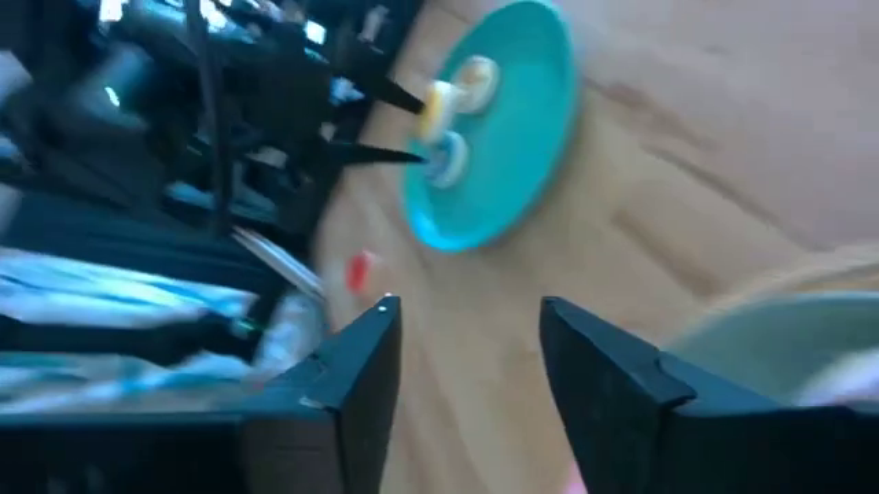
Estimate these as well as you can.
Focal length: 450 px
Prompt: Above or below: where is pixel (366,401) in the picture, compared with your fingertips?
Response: Pixel (366,401) appears below the fingertips in the picture.

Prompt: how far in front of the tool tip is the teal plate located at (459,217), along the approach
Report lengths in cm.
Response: 26 centimetres.

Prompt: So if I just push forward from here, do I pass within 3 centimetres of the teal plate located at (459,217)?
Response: No.

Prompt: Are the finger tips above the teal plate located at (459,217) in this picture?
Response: No.

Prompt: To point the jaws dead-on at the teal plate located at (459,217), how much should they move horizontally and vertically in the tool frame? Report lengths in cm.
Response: Right by 1 centimetre, down by 5 centimetres.

